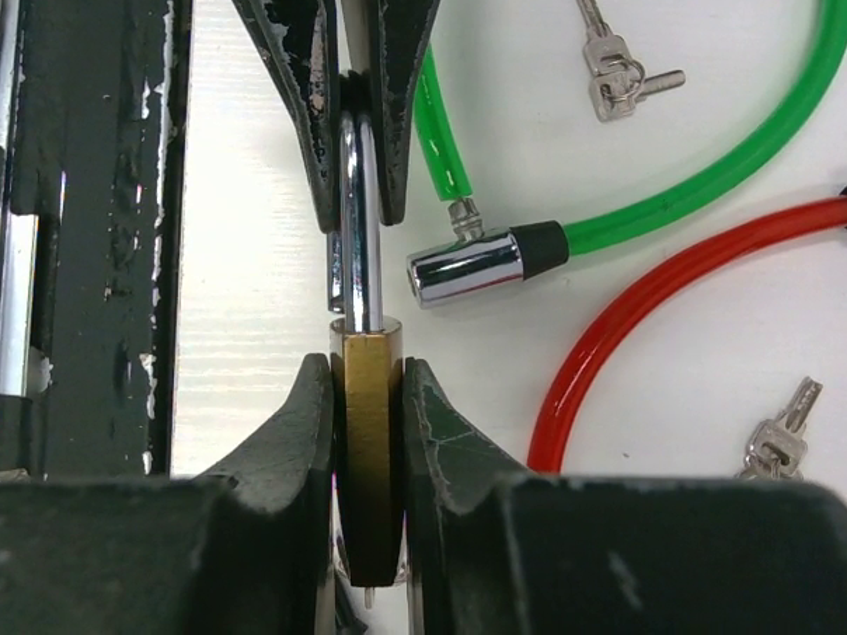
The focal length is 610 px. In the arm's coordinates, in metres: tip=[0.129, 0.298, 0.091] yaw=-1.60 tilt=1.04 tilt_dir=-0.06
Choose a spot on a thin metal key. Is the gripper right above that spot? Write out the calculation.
Thin metal key: pixel (774, 453)
Spot straight below the gripper: (374, 368)
Offset right in the picture ≈ 0.158 m
Offset up in the picture ≈ -0.029 m
Picture right, in the arm's axes = (cos(yaw), sin(yaw)) = (cos(-1.60), sin(-1.60)) = (-0.029, -1.000)
Picture up, in the arm's axes = (-sin(yaw), cos(yaw)) = (1.000, -0.029)
Move = offset right * picture right + offset up * picture up = 0.158 * (-0.029, -1.000) + (-0.029) * (1.000, -0.029) = (-0.034, -0.157) m
New position = tip + move = (0.129, 0.298) + (-0.034, -0.157) = (0.095, 0.141) m
Distance to move = sqrt((-0.034)^2 + (-0.157)^2) = 0.161 m
Lined up (within 0.02 m)? 0.161 >= 0.02, so no
